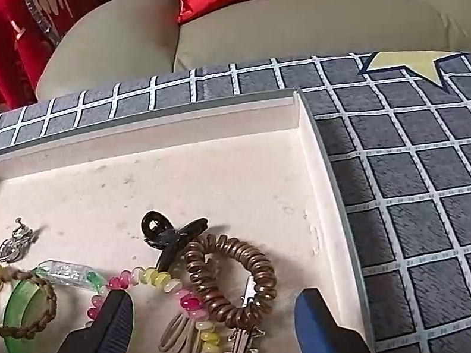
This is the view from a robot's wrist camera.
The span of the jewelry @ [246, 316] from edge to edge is 3.9 centimetres.
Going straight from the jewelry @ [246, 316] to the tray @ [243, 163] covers 11.5 centimetres.
